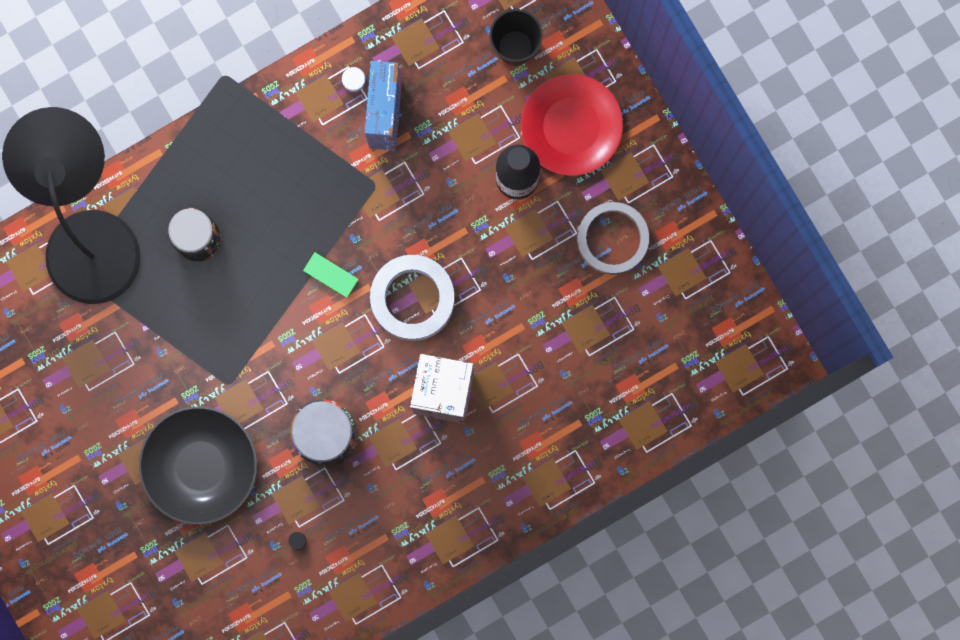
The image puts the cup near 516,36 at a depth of 4.57 m.
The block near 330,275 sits 4.53 m from the camera.
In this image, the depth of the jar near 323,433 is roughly 4.40 m.
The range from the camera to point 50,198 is 4.29 m.
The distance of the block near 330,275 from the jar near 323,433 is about 0.25 m.
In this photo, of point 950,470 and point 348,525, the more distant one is point 950,470.
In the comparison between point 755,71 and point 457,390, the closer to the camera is point 457,390.
